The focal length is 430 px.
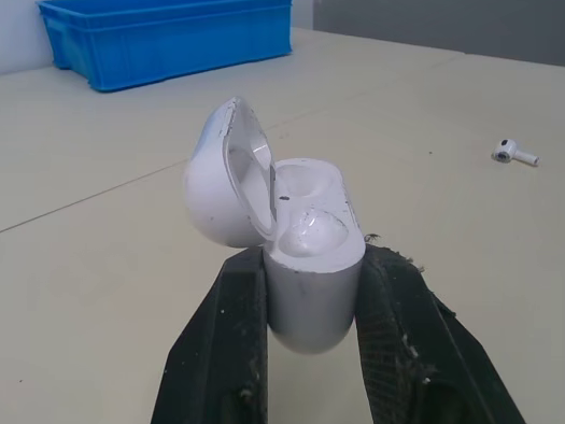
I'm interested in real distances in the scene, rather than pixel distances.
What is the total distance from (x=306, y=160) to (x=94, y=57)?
438mm

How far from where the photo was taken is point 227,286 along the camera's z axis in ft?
0.239

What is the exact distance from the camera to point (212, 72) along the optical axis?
55.0 centimetres

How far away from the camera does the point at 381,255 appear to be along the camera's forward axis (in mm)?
81

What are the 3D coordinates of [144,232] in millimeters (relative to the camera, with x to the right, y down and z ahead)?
(-80, 12, 244)

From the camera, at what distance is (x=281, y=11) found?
0.580 metres

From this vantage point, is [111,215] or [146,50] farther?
[146,50]

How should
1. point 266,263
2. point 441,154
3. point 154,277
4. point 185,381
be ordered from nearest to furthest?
point 185,381 → point 266,263 → point 154,277 → point 441,154

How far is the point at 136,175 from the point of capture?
0.306 meters

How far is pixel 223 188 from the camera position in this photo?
76 mm

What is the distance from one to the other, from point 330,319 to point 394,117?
34.0 centimetres

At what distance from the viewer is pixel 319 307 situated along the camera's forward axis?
81mm

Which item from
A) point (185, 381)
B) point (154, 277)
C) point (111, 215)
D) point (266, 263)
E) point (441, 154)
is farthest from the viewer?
point (441, 154)

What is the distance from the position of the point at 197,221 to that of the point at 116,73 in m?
0.465

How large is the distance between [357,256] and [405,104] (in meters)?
0.376

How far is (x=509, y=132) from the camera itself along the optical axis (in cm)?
35.2

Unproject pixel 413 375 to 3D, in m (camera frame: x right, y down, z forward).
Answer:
(0.019, 0.023, 0.060)

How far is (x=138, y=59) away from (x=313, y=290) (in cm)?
48.4

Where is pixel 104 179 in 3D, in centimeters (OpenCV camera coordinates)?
(-12.8, -2.3, 30.2)

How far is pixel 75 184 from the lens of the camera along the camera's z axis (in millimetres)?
297

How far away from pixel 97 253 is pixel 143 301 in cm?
5.3

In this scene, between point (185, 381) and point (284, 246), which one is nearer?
point (185, 381)
